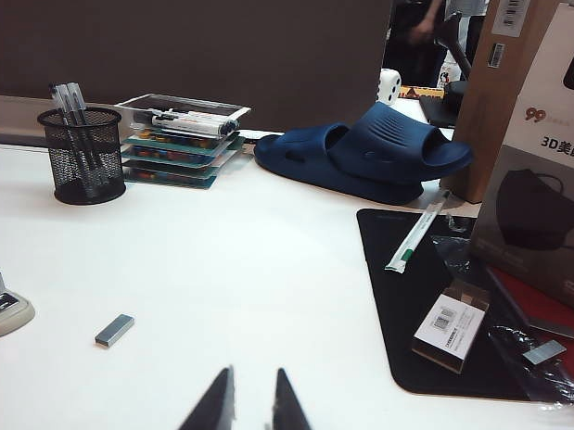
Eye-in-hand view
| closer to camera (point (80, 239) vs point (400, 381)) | point (400, 381) |
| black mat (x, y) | (397, 297) |
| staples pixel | (114, 330) |
